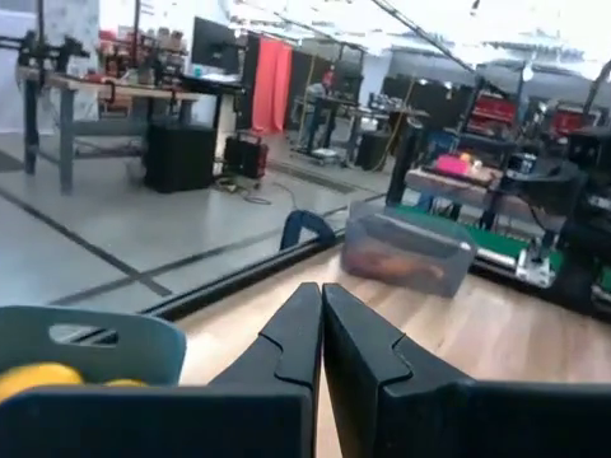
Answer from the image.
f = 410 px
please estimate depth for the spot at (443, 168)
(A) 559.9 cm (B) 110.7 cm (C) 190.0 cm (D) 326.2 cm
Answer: C
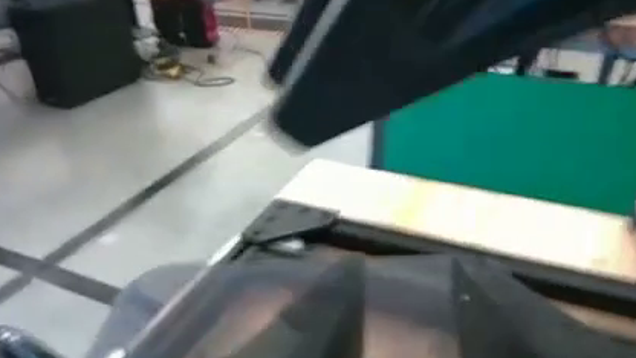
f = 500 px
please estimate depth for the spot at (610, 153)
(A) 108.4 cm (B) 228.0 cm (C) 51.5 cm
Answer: A
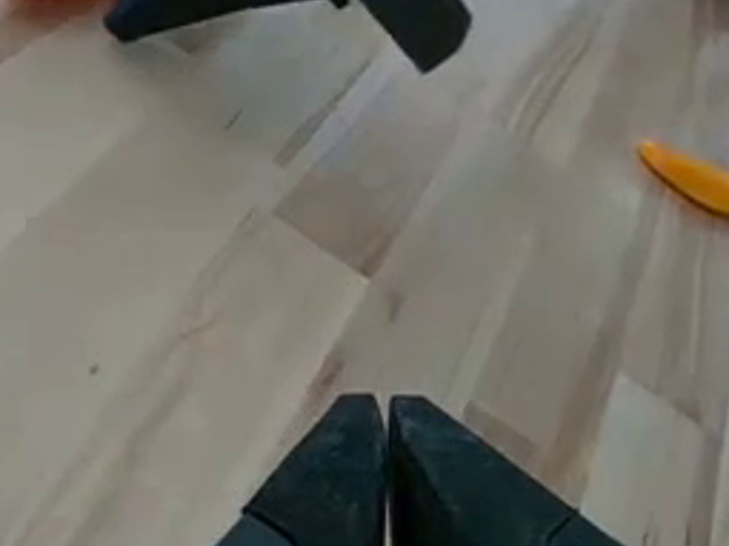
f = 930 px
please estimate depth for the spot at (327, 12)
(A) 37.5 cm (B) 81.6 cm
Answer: A
